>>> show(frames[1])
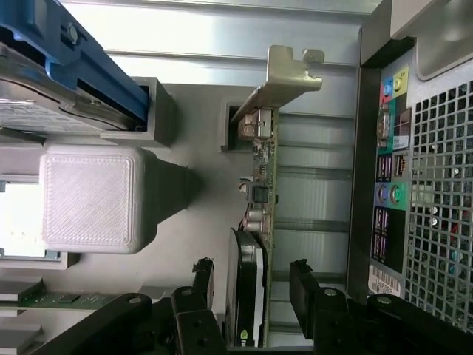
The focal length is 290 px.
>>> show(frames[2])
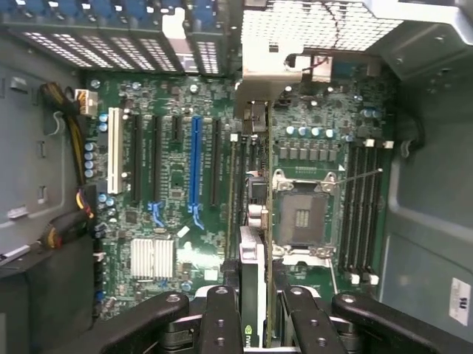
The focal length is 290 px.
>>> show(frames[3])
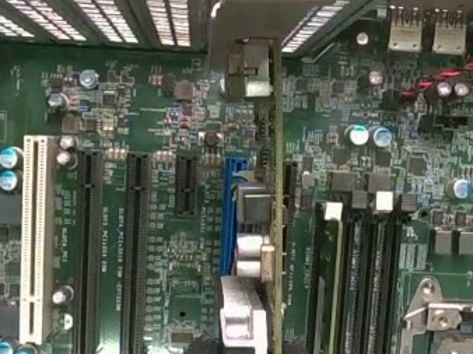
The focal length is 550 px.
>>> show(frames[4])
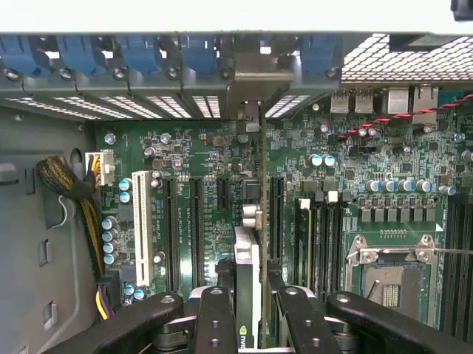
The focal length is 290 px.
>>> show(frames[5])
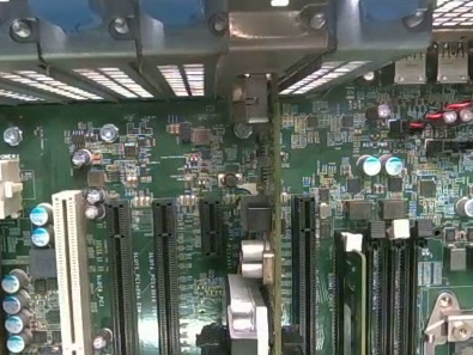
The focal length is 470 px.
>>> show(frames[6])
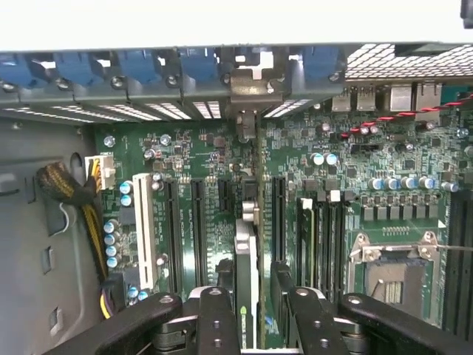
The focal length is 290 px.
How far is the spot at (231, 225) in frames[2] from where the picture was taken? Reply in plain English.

Judging by eye, the spot at (231, 225) in frames[2] is 30.9 cm from the camera.

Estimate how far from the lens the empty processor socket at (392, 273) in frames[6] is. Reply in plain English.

From the lens, the empty processor socket at (392, 273) in frames[6] is about 23.5 cm away.

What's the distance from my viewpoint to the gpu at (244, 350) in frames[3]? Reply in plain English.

The estimated depth of the gpu at (244, 350) in frames[3] from the camera is 13.0 cm.

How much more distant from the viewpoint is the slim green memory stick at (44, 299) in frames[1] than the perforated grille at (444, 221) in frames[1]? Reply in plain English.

Depth-wise, the slim green memory stick at (44, 299) in frames[1] exceeds the perforated grille at (444, 221) in frames[1] by 6.4 cm.

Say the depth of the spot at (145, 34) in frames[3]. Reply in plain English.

The z-distance from the camera to the spot at (145, 34) in frames[3] is 19.9 cm.

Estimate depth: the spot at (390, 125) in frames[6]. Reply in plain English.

The spot at (390, 125) in frames[6] lies at roughly 22.3 cm from the camera.

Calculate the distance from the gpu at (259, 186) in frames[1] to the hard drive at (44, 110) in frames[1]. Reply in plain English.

Taking depth into account, the gpu at (259, 186) in frames[1] and the hard drive at (44, 110) in frames[1] are 10.4 cm apart.

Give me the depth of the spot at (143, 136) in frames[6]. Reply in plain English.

The depth at the spot at (143, 136) in frames[6] is 22.0 cm.

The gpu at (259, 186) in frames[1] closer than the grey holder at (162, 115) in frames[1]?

Yep

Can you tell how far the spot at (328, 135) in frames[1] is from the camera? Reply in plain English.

Looking through the camera, the spot at (328, 135) in frames[1] is about 22.3 cm away.

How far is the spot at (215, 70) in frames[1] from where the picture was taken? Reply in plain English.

The spot at (215, 70) in frames[1] sits 22.1 cm from the camera.

